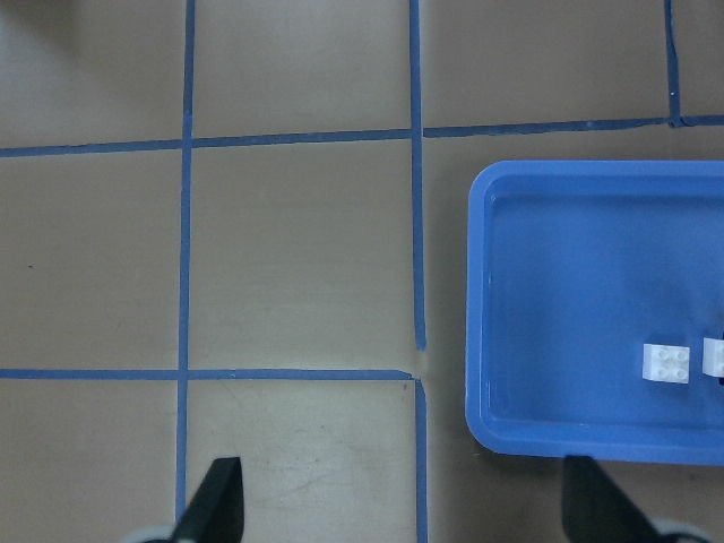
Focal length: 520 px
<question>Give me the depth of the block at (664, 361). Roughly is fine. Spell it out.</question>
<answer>eighteen inches</answer>
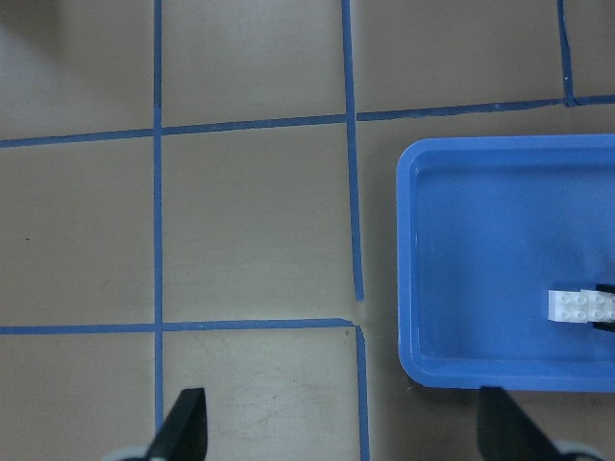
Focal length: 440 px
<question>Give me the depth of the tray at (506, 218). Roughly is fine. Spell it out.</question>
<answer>twenty inches</answer>
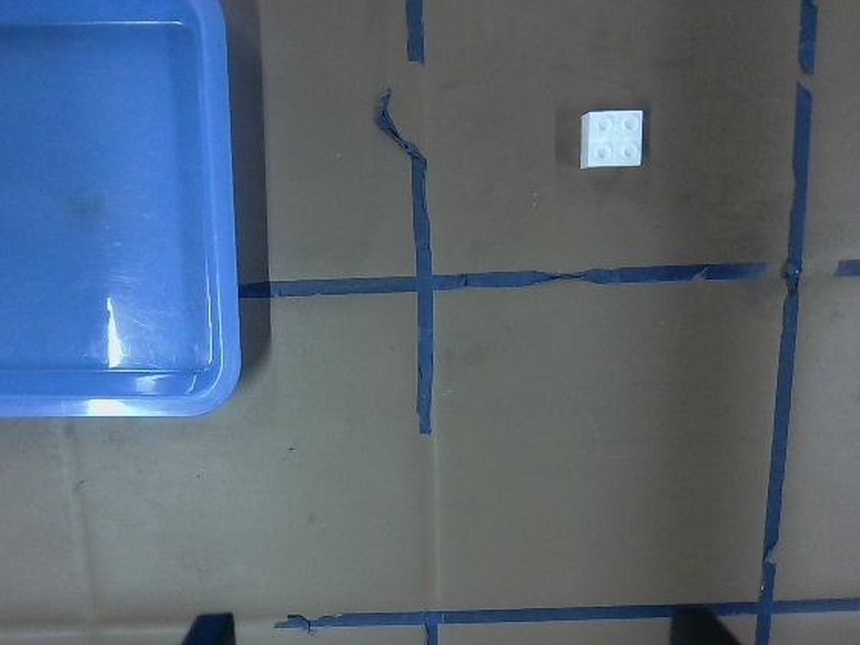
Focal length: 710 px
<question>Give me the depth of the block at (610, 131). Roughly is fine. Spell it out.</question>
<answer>seventeen inches</answer>
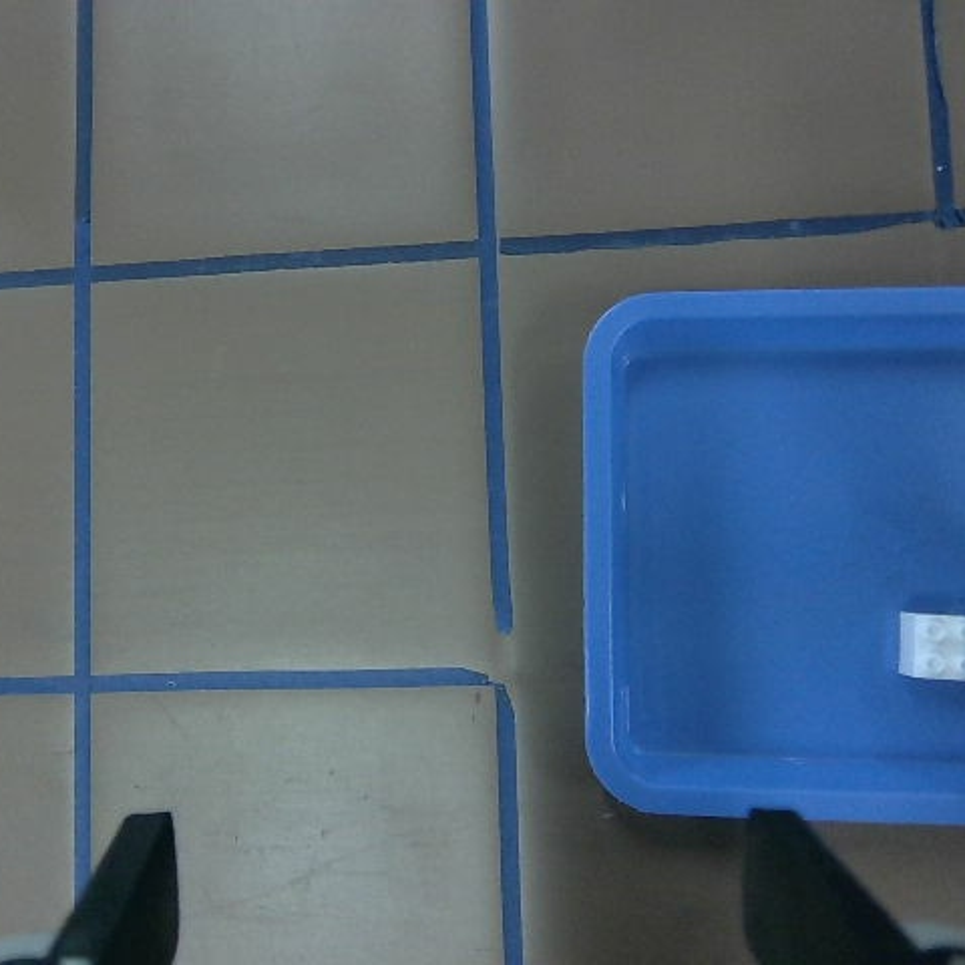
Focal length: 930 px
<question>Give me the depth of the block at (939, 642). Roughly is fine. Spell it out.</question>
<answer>eighteen inches</answer>
